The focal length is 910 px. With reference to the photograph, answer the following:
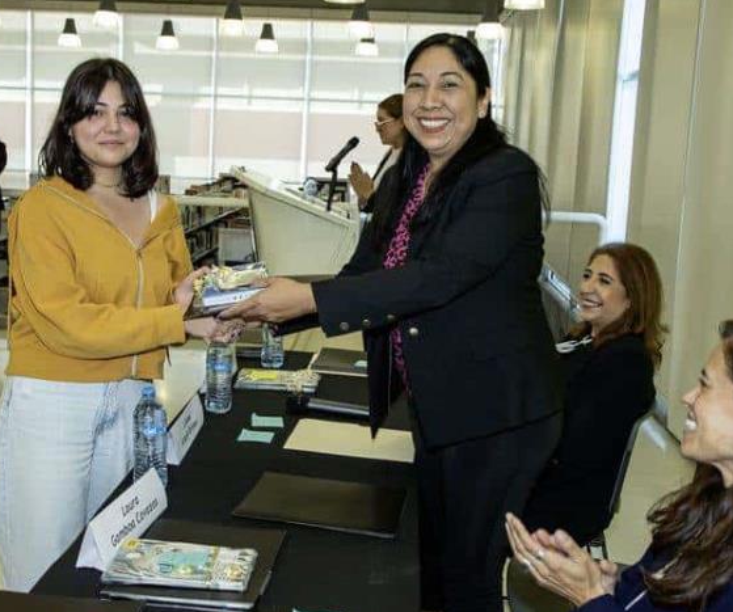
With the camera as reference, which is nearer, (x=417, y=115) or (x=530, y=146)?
(x=417, y=115)

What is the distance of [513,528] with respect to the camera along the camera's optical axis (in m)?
1.48

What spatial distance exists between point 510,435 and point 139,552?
784 mm

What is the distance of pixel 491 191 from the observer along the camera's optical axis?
1.80 m

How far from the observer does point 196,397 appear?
7.27 feet

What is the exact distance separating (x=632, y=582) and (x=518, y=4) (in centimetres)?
629

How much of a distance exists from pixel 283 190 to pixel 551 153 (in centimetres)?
668

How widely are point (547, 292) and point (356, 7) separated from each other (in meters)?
4.53

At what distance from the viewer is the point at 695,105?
15.4 ft

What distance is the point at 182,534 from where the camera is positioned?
152 cm

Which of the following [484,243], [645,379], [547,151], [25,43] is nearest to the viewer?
[484,243]

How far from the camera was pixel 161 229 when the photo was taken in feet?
6.21

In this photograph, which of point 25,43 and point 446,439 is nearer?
point 446,439

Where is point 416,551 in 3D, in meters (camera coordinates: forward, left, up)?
(1.57, -0.08, -0.42)

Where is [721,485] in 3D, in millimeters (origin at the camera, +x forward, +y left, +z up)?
(1394, -529, -267)

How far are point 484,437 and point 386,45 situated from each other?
1281cm

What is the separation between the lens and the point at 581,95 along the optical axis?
797 centimetres

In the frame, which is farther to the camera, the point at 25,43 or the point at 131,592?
the point at 25,43

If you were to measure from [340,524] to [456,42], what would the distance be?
97 cm

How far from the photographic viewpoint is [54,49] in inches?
553

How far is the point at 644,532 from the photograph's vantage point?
3.55m

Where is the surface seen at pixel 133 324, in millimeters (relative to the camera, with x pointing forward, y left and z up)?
(1715, 443, -35)

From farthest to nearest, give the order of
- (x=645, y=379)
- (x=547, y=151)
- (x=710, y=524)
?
(x=547, y=151)
(x=645, y=379)
(x=710, y=524)
